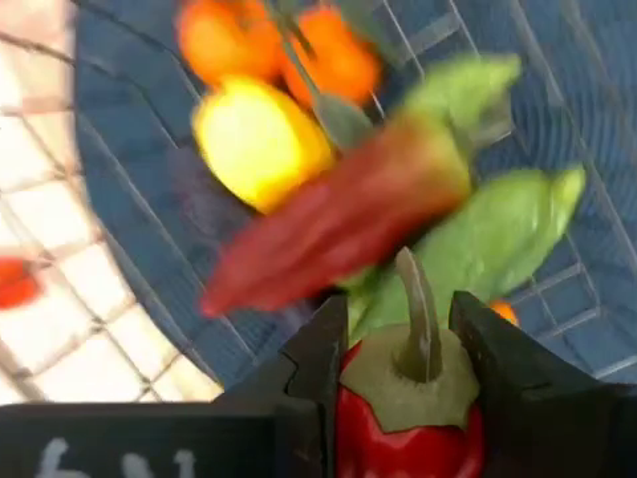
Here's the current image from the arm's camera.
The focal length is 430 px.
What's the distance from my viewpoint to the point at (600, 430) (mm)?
About 43 millimeters
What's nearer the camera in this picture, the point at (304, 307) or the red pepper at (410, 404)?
The red pepper at (410, 404)
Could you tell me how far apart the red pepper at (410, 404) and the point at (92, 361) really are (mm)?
About 270 millimeters
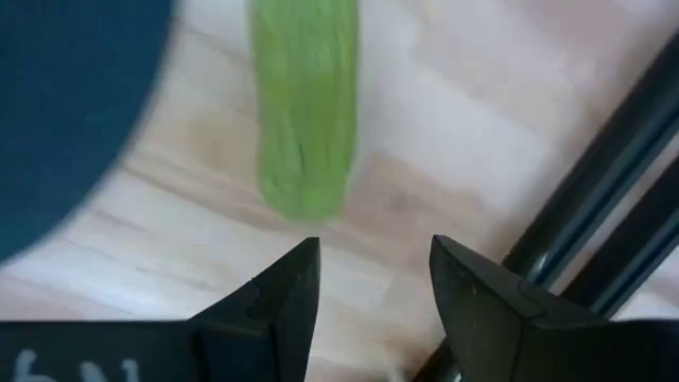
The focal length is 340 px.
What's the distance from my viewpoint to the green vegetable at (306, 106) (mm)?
About 150 millimeters
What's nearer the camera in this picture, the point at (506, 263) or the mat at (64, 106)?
The mat at (64, 106)
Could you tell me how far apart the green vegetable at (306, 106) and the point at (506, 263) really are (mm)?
About 153 millimeters
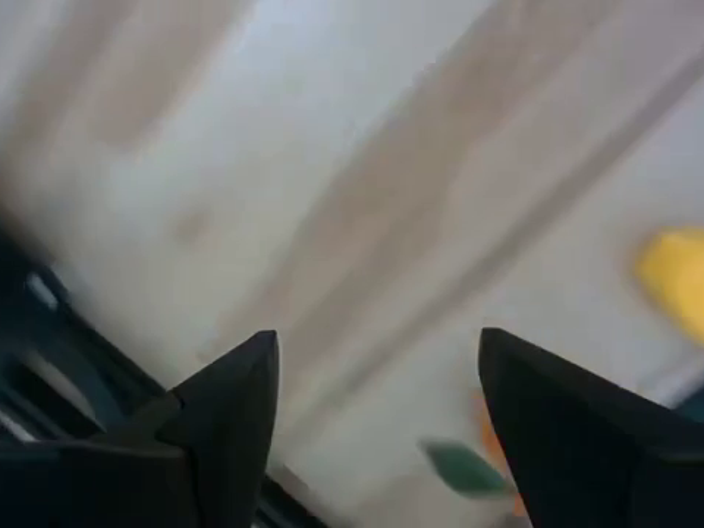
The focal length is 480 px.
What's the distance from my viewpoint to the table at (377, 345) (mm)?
About 282 millimeters
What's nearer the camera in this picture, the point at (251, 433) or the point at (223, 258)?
The point at (251, 433)
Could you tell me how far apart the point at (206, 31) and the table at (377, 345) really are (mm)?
About 196 millimeters
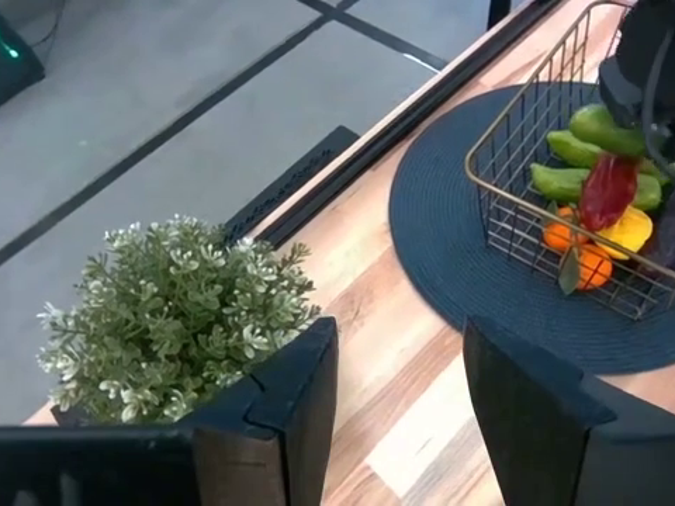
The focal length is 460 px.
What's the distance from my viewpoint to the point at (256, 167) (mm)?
About 1759 millimeters
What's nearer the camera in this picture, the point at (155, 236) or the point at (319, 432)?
The point at (319, 432)
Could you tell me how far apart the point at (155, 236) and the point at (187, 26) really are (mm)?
About 2435 millimeters
